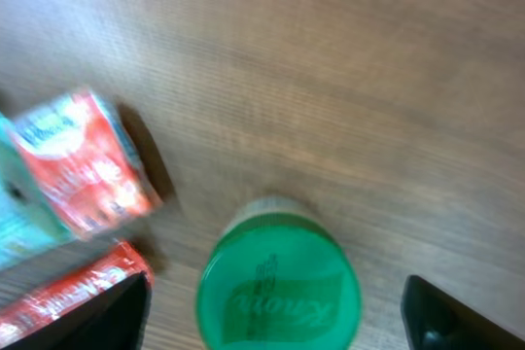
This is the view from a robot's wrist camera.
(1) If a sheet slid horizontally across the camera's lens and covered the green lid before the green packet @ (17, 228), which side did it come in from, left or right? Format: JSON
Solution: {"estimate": "right"}
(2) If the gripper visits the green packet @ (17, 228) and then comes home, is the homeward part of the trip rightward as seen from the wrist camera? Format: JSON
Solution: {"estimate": "yes"}
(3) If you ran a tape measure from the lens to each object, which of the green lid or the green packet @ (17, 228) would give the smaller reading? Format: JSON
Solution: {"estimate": "the green lid"}
